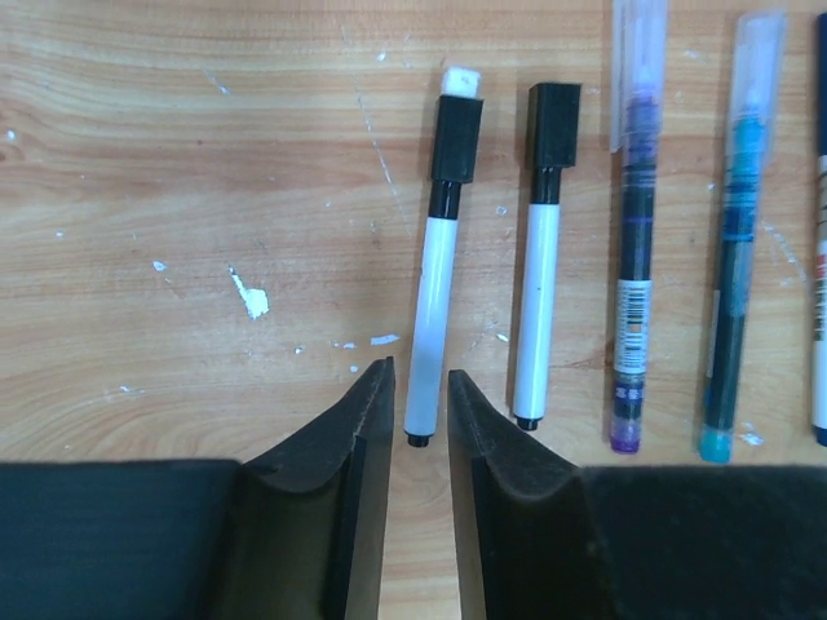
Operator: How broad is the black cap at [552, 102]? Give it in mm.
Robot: roughly 14 mm
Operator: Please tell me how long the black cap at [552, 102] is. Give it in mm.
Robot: roughly 23 mm
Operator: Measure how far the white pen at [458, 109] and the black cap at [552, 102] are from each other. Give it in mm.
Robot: roughly 27 mm
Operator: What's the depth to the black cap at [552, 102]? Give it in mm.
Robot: roughly 140 mm
